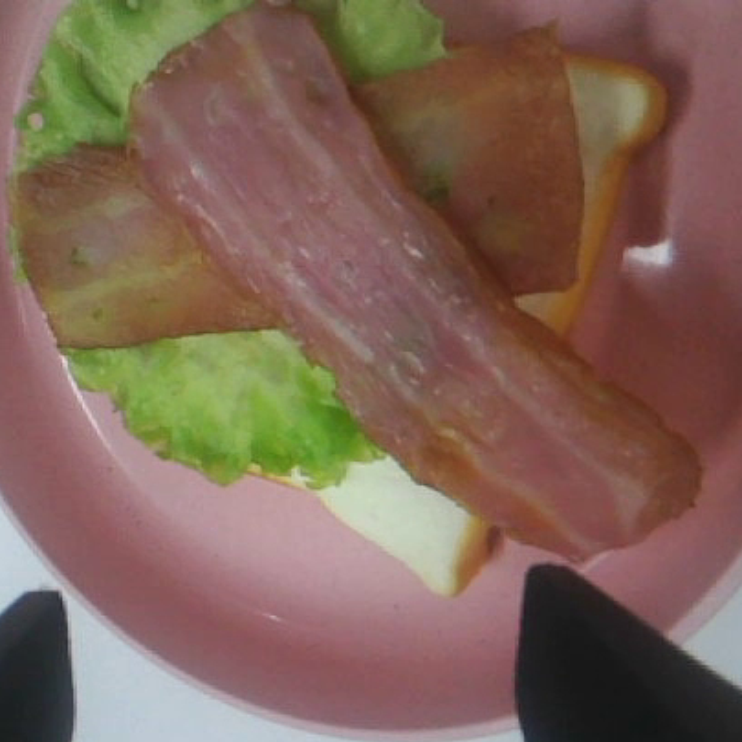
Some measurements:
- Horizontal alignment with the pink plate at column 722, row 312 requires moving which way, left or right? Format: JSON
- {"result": "right"}
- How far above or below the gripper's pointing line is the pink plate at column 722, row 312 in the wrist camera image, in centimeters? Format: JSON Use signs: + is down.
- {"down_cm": -2.9}
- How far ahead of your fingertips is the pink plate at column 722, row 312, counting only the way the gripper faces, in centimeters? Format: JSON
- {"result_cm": 5.7}
